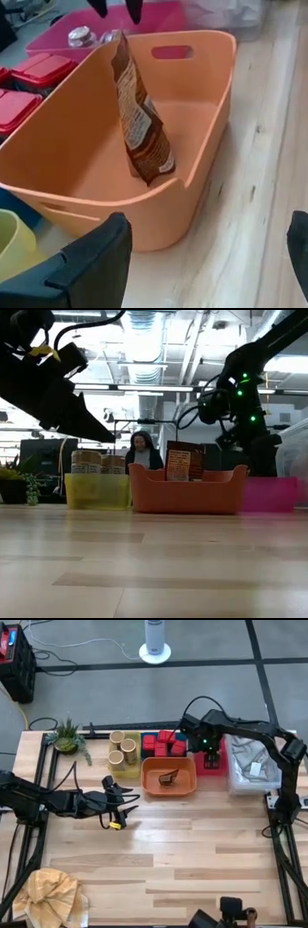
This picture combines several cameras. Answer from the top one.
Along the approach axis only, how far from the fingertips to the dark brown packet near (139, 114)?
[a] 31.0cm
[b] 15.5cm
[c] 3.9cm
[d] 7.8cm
b
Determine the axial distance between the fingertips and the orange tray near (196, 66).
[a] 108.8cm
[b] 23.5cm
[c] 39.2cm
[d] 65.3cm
b
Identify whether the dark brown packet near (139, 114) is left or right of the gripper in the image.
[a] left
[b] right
a
